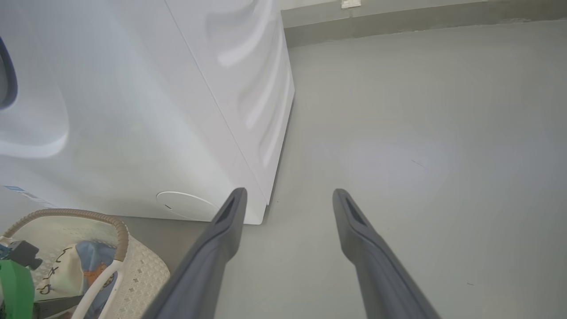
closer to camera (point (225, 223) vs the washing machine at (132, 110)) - Point (225, 223).
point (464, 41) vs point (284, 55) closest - Point (284, 55).
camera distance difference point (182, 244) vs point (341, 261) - 2.8 inches.
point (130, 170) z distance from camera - 11.5 inches.
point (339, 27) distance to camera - 31.9 inches.
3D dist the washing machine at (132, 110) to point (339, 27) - 33.9 inches.
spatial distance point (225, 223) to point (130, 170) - 11.2 inches.
